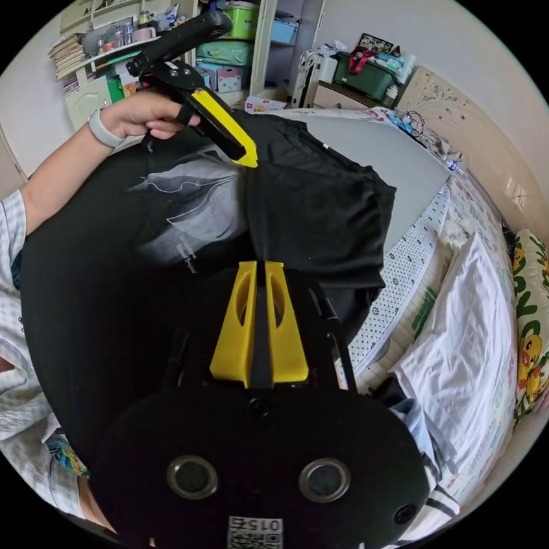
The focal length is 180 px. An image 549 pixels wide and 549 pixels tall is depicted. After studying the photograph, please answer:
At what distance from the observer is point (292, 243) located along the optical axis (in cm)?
22.6

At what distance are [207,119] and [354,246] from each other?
247 millimetres

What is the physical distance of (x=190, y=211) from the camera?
228mm

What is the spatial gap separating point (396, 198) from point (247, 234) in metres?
0.362

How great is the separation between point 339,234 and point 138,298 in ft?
0.885

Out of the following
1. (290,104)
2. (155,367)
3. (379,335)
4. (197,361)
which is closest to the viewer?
(197,361)

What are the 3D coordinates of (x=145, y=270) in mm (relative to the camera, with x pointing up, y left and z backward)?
(4, 153, -184)

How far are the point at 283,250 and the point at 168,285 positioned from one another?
0.463ft

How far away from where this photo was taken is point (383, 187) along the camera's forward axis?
319mm

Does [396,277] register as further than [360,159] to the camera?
No

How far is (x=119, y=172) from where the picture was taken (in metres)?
0.243

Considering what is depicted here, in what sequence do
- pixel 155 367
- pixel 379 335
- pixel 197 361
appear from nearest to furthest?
1. pixel 197 361
2. pixel 155 367
3. pixel 379 335

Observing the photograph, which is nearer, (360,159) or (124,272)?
(124,272)

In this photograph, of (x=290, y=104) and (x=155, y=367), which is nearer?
(x=155, y=367)

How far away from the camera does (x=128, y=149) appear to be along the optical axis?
0.922ft

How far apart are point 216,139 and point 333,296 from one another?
240mm

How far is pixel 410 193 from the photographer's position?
38.6cm

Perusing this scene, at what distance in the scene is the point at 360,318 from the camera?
20.3 centimetres

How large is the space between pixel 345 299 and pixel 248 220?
0.517 feet

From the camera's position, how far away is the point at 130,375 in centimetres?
13.4

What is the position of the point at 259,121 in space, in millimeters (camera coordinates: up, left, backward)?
(405, 32, -384)

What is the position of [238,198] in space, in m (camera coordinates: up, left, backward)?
(0.112, 0.052, -0.250)

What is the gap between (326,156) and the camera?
1.163ft
